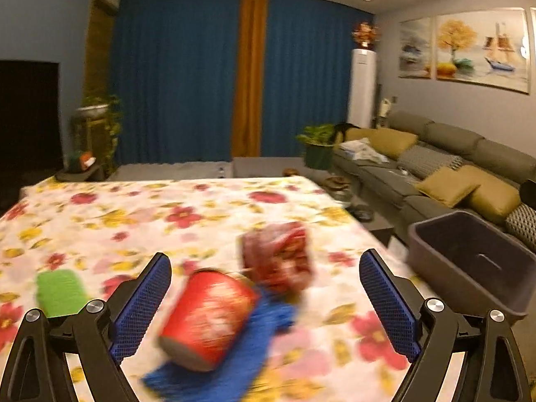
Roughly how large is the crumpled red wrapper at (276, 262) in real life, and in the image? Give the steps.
Physical span ≈ 8.1 cm
Edge pixels: (271, 224), (281, 296)
Apparent span = √((281 - 271)² + (296 - 224)²) = 73 px
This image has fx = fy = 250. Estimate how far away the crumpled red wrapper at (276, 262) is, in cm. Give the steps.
Distance from the camera = focal length × physical span / apparent span = 250 × 8.1 / 73 = 27.7 cm
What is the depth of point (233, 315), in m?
0.180
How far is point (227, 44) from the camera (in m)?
2.814
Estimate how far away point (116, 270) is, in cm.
27.9
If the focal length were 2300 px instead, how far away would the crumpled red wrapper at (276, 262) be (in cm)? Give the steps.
Distance from the camera = focal length × physical span / apparent span = 2300 × 8.1 / 73 = 255.2 cm
